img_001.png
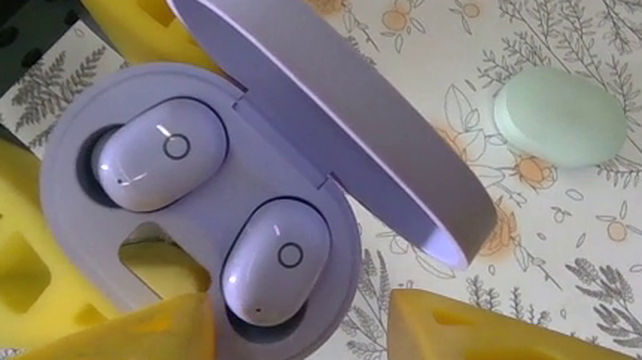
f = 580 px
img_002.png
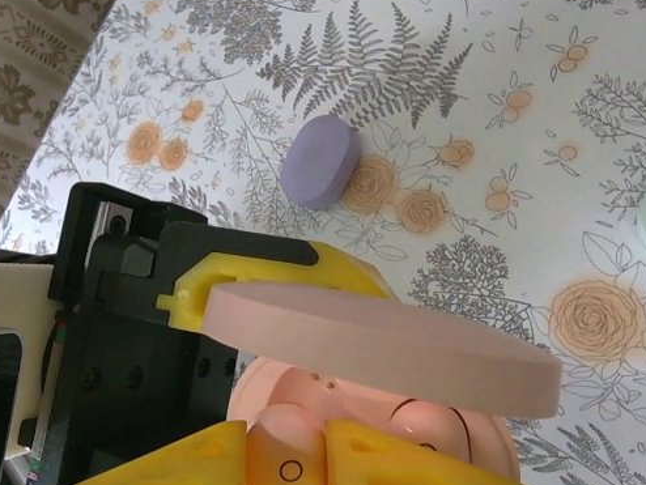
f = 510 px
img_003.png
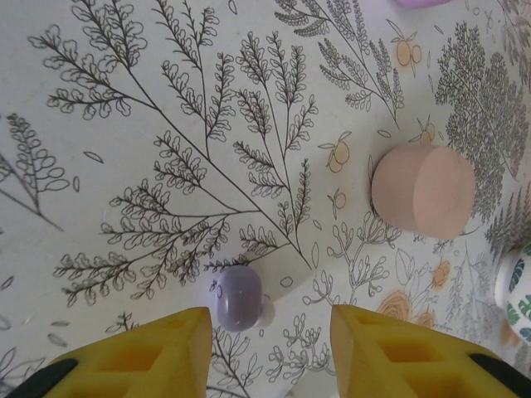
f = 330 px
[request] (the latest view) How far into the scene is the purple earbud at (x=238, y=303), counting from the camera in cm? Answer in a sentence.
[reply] That's 10.7 cm.
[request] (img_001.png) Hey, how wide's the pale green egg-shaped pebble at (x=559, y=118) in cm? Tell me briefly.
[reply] About 4.4 cm.
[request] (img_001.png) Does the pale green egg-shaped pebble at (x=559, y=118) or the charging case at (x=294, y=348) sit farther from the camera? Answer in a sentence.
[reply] The pale green egg-shaped pebble, it's more distant.
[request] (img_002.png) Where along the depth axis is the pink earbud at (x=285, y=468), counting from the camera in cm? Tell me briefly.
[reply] 8.6 cm.
